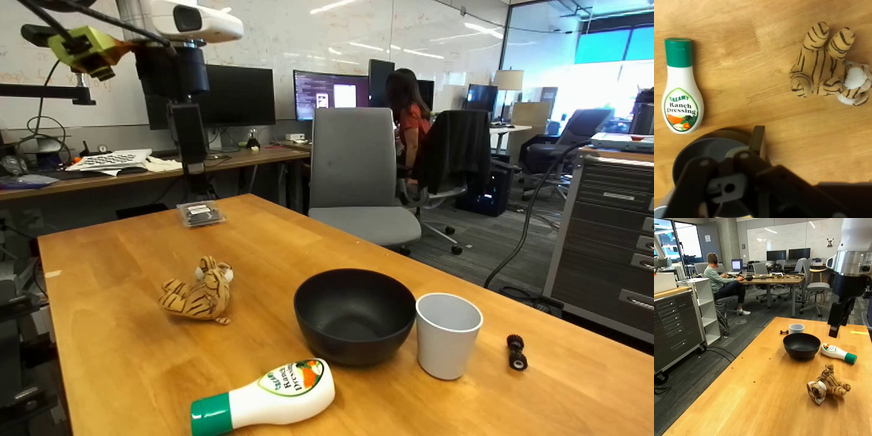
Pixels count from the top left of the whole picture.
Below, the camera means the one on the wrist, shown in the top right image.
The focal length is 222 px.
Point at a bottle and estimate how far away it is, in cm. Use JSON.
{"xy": [680, 86], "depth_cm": 33.8}
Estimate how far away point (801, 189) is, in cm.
8.4
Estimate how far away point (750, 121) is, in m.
0.403
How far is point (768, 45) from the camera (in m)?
0.346
